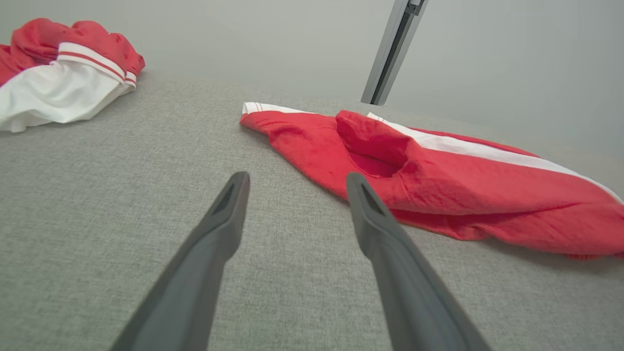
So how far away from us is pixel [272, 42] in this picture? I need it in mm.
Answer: Roughly 583 mm.
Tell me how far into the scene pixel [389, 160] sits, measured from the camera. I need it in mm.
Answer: Roughly 221 mm.
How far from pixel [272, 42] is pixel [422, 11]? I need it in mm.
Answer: Roughly 348 mm.
